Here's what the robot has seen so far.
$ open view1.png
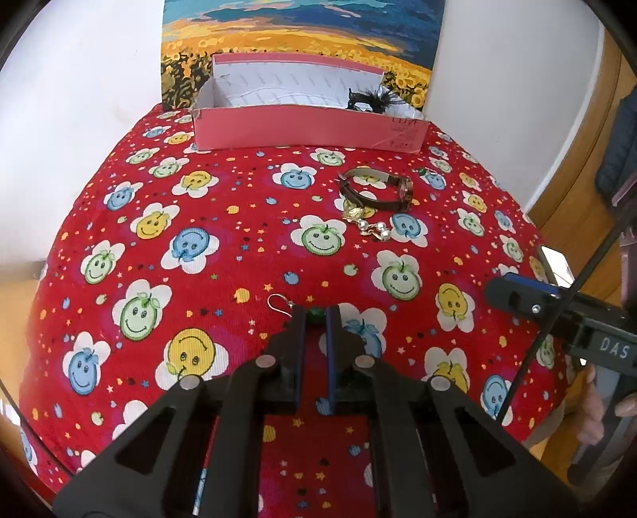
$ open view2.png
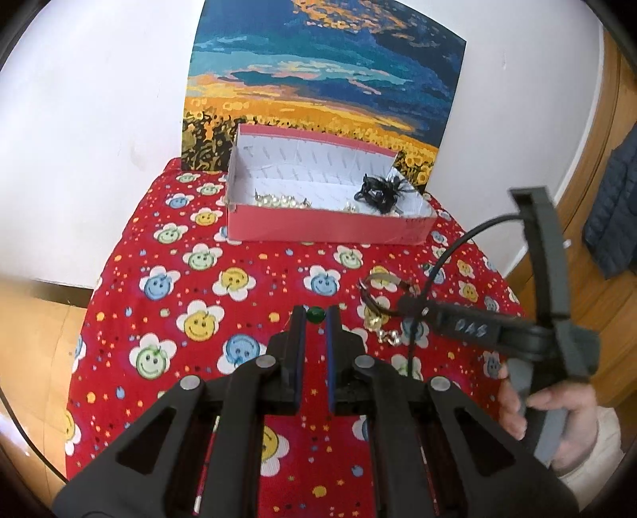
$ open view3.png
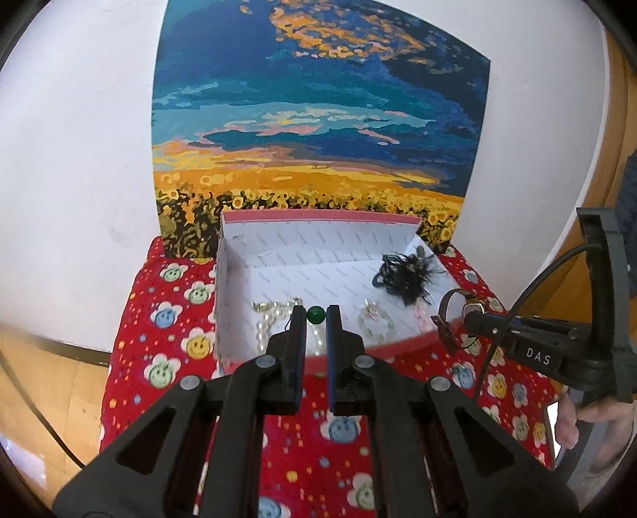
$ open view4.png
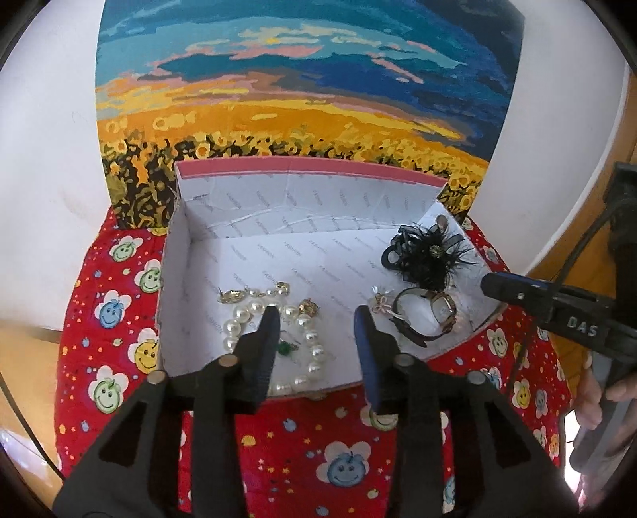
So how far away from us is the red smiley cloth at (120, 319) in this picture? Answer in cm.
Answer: 15.2
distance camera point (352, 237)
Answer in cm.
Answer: 26.9
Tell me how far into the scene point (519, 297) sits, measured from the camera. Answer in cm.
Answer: 12.6
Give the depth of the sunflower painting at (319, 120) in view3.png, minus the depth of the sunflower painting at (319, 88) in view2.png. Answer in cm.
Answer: -6.6
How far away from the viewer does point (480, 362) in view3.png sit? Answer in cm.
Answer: 24.1
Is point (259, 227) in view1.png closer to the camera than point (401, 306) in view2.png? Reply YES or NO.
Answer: YES.
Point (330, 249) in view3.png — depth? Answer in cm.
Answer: 34.4
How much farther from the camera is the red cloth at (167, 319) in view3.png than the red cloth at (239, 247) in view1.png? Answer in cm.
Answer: 8.7
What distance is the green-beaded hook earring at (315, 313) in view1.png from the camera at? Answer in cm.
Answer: 12.6
